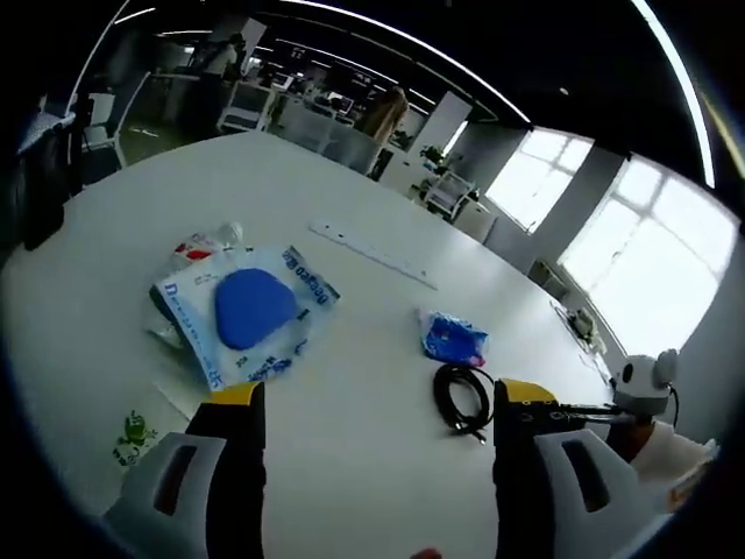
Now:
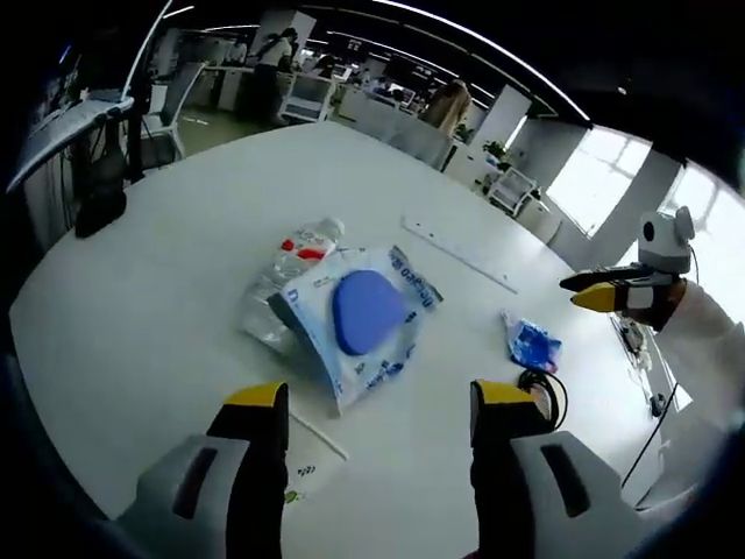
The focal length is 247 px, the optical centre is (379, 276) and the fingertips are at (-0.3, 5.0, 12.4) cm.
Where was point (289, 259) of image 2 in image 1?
[179, 259]
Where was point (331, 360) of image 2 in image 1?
[209, 352]
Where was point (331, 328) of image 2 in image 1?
[212, 323]
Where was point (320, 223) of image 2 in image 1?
[220, 228]
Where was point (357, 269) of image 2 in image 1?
[243, 268]
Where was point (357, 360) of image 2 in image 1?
[240, 354]
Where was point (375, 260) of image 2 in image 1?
[265, 259]
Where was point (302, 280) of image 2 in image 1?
[182, 276]
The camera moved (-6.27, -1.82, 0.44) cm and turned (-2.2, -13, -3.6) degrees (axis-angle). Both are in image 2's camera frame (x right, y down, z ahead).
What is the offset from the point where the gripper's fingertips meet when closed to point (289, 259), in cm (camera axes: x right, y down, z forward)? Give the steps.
Match in image 1: (179, 259)
Lens distortion: too large to triangulate
Depth ≈ 20.8 cm
Right of the camera ≈ -8.0 cm
Down from the camera ≈ -1.6 cm
From the fingertips = (right, down, depth) − fingertips = (-8.0, -1.6, 20.8) − (-0.3, 5.0, 12.4) = (-7.7, -6.6, 8.4) cm
Is that point where the fingertips would close? no
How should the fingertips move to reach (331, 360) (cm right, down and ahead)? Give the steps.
Match in image 1: (209, 352)
Lens distortion: too large to triangulate
Depth ≈ 17.9 cm
Right of the camera ≈ -3.7 cm
Down from the camera ≈ 6.4 cm
From the fingertips = (right, down, depth) − fingertips = (-3.7, 6.4, 17.9) − (-0.3, 5.0, 12.4) = (-3.4, 1.4, 5.5) cm
Is that point where the fingertips would close? no
